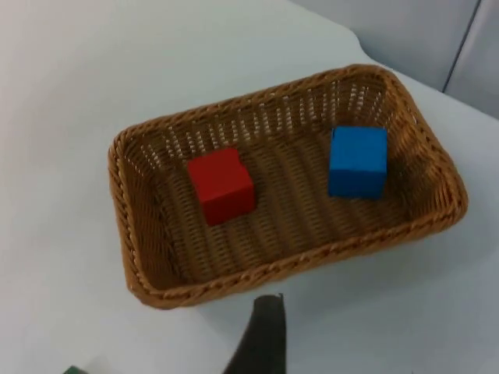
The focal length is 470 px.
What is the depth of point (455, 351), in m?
0.40
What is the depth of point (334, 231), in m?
0.45
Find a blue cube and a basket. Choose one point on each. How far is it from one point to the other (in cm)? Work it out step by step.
Blue cube: at (357, 157), depth: about 42.9 cm
Basket: at (181, 261), depth: about 44.6 cm
Gap in the image plane: about 18.8 cm
Depth gap = 44.6 - 42.9 = 1.7 cm
Straight-line distance = sqrt(gap in the image plane^2 + depth gap^2) = sqrt(18.8^2 + 1.7^2) = 18.9 cm
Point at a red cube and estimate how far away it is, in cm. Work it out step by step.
Position in the image: (222, 182)
Edge pixels: (211, 153), (235, 216)
Span in pixels = sqrt((235 - 211)^2 + (216 - 153)^2) = 67 px
Physical span: about 6.5 cm
Depth = focal length * physical span / span in pixels = 470 * 6.5 / 67 = 45.6 cm
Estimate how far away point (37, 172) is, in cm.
52.7
